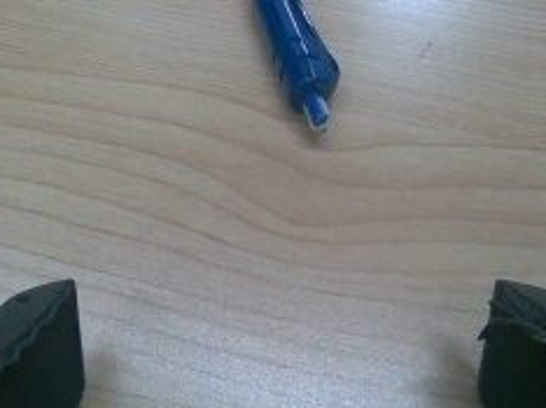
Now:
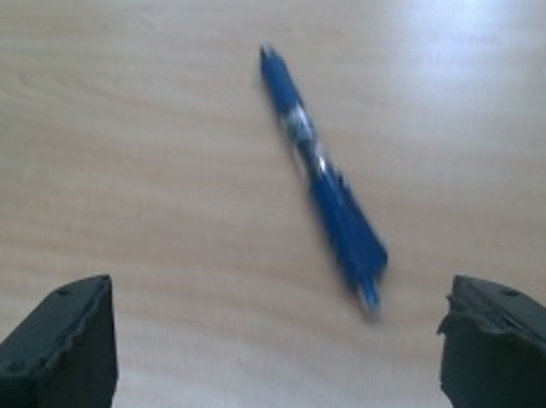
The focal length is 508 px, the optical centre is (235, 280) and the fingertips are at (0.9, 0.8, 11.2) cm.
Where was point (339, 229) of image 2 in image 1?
[285, 39]
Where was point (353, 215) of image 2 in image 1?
[305, 34]
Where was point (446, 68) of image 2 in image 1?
out of view
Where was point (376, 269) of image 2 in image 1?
[324, 87]
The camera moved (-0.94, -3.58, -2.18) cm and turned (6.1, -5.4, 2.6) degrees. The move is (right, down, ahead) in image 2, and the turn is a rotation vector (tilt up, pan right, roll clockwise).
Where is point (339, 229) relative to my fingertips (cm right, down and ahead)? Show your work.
Match in image 1: (285, 39)
Lens distortion: small
Corrected for the turn = (285, 39) rotated by (-6.1, 5.4, -2.6) degrees = (321, 97)
Disparity in y = 97 - 229 = -132 px
Pixels from centre = 97 - 280 = -183 px
Depth = (focal length * move down - pixels from centre * move ahead) / disparity = (508 * (-3.58) - (-183) * (-2.18)) / (-132) = (-1818.64 - 398.94) / (-132) = -2217.58 / (-132) = 16.8 cm
Right of the camera = (x - centre x) * depth / focal length = (339 - 235) * 16.8 / 508 = 3.4 cm
Down from the camera = (y - centre y) * depth / focal length = (229 - 280) * 16.8 / 508 = -1.7 cm
Offset = (right, down, depth) - fingertips = (3.4, -1.7, 16.8) - (0.9, 0.8, 11.2) = (2.5, -2.5, 5.6) cm
Would closing now pinch that exact spot? no
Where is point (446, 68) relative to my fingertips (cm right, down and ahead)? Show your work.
Match in image 1: out of view, so can't triangulate
Estimated depth ~ 22.1 cm
Right of the camera = (x - centre x) * depth / focal length = (446 - 235) * 22.1 / 508 = 9.2 cm
Down from the camera = (y - centre y) * depth / focal length = (68 - 280) * 22.1 / 508 = -9.2 cm
Offset = (right, down, depth) - fingertips = (9.2, -9.2, 22.1) - (0.9, 0.8, 11.2) = (8.3, -10.0, 10.9) cm
Would closing now pinch that exact spot? no
